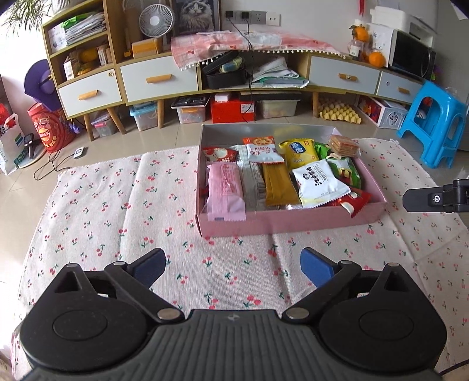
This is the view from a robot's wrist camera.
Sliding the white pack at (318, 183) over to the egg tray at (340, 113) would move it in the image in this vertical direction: up.
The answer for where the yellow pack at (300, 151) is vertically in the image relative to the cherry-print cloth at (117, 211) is up.
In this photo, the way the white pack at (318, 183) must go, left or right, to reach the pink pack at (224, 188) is left.
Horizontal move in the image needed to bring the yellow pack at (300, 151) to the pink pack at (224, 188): left.
